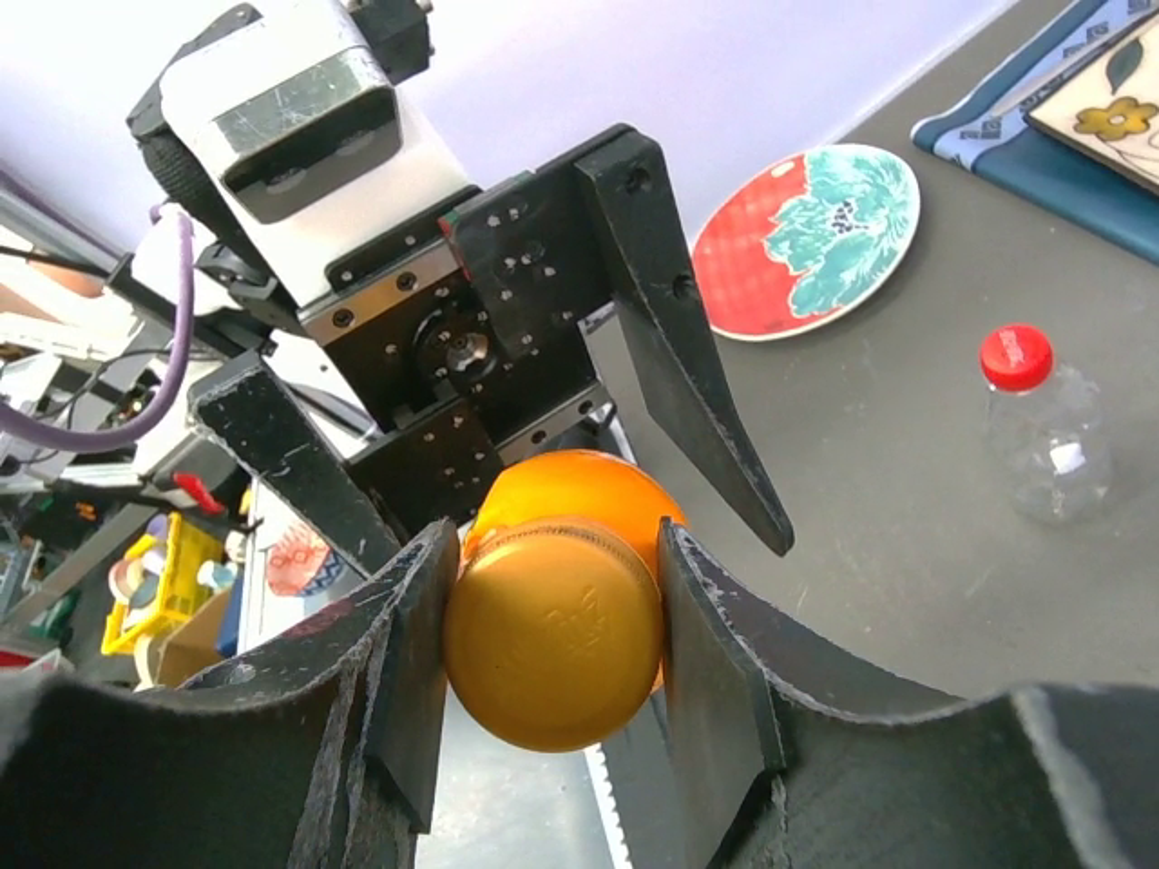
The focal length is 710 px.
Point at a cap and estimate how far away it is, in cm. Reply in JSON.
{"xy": [1016, 353], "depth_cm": 33.4}
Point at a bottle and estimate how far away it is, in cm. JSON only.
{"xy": [1044, 415], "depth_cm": 35.3}
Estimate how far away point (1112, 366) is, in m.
0.456
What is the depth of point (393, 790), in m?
0.086
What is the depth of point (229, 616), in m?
1.549
